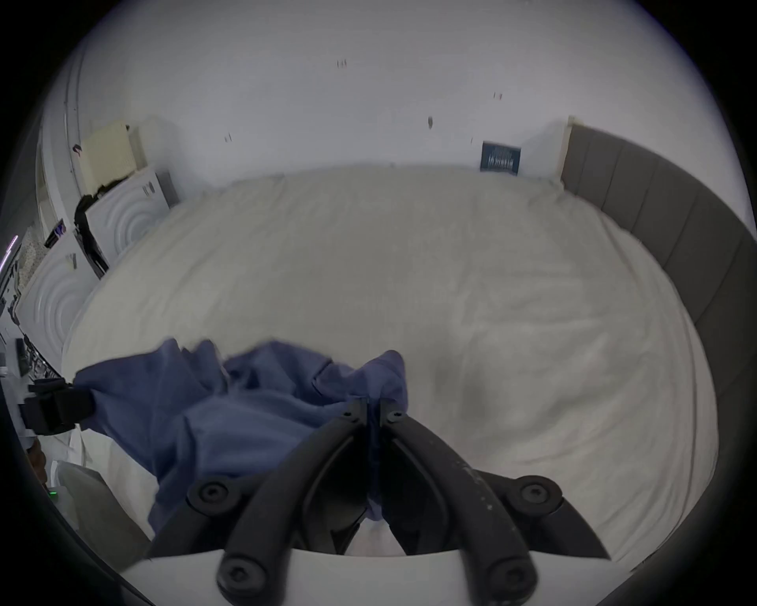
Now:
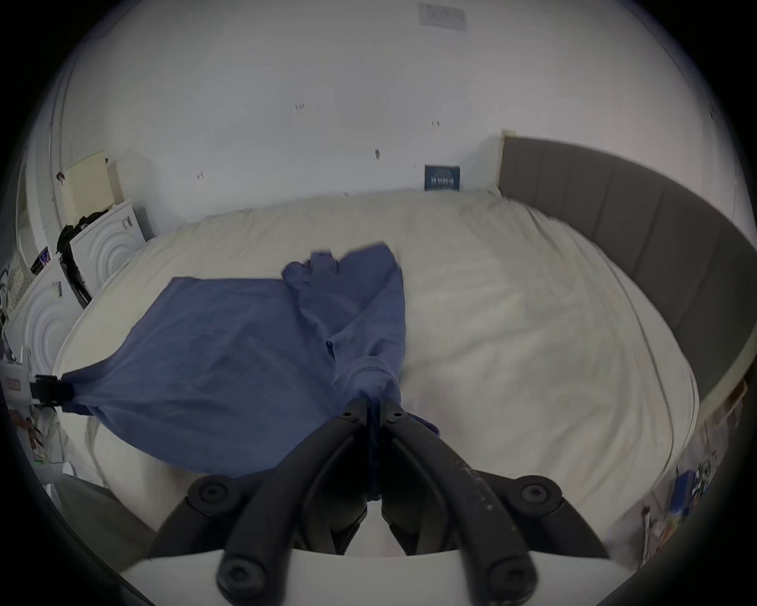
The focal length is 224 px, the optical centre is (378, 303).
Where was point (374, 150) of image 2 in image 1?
[427, 118]
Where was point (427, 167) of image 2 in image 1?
[485, 144]
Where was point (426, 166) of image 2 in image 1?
[484, 143]
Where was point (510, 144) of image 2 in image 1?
[579, 133]
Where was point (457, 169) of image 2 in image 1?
[517, 151]
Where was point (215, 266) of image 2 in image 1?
[234, 242]
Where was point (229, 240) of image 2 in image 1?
[253, 210]
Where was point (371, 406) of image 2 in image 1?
on the gripper
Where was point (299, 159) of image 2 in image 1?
[340, 122]
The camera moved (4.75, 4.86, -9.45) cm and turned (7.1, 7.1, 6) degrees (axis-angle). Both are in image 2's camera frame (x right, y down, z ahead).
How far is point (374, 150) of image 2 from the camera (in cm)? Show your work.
In image 1: (427, 118)
Lens distortion: too large to triangulate
Depth ~ 87.7 cm
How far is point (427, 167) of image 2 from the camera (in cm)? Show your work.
In image 1: (485, 144)
Lens distortion: too large to triangulate
Depth ~ 92.7 cm
